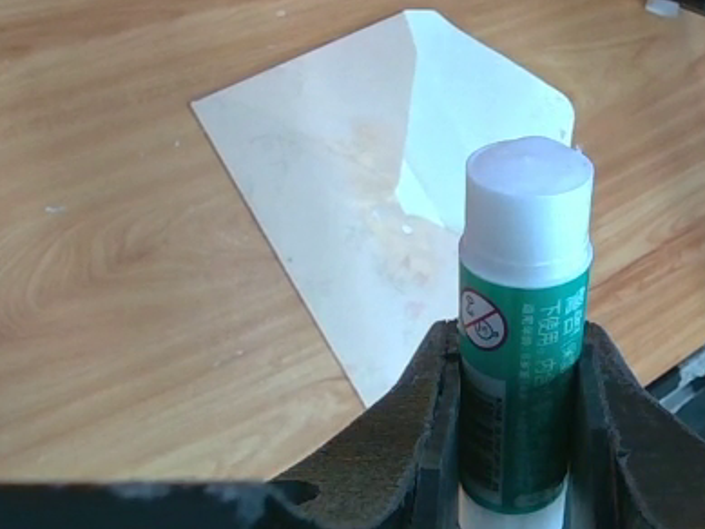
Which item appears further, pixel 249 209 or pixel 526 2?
pixel 526 2

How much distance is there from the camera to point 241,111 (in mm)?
355

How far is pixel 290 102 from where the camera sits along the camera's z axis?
0.36m

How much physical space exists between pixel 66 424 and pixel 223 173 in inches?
4.53

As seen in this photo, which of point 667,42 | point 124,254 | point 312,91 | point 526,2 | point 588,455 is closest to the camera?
point 588,455

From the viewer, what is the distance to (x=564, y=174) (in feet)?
0.33

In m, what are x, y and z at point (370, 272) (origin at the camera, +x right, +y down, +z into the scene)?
(0.010, 0.004, 0.372)

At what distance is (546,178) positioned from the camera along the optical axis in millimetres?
100

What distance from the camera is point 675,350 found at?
0.44 meters

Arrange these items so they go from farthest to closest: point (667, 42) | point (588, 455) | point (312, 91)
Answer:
point (667, 42), point (312, 91), point (588, 455)

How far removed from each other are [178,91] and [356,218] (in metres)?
0.09

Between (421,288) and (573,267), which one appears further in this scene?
(421,288)

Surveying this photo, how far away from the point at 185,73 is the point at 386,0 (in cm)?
10.4

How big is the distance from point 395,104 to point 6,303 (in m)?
0.18

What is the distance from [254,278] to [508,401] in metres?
0.25

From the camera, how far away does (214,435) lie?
345 millimetres

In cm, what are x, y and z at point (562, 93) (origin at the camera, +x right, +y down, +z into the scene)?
(11.5, -9.5, 41.7)

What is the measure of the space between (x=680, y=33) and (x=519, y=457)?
422 millimetres

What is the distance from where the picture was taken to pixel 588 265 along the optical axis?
107mm

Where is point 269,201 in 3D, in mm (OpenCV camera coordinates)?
(-34, -27, 357)

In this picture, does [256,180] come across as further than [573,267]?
Yes

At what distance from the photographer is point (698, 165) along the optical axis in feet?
1.51

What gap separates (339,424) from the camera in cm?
36.5
